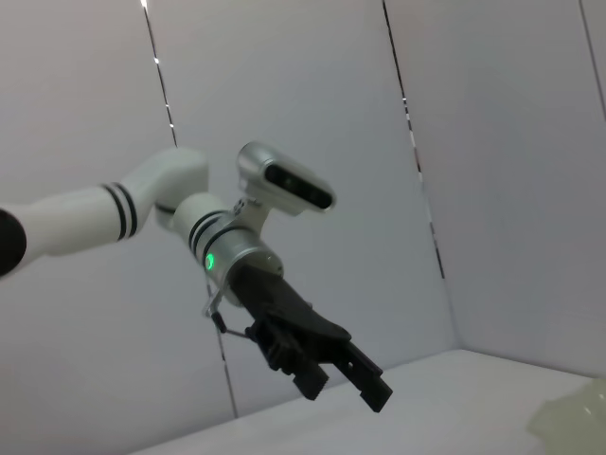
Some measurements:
Judge whether the surface at (x=28, y=342) lies more than 300 mm away from the camera. Answer: Yes
Could you estimate how far the surface at (x=411, y=208) is from the camera? Answer: 1023 mm
So how far away from us is the surface at (x=115, y=307) in this picture? Answer: 869 mm
Can you see whether the surface at (x=512, y=427) or the surface at (x=509, y=281) is farther from the camera? Answer: The surface at (x=509, y=281)
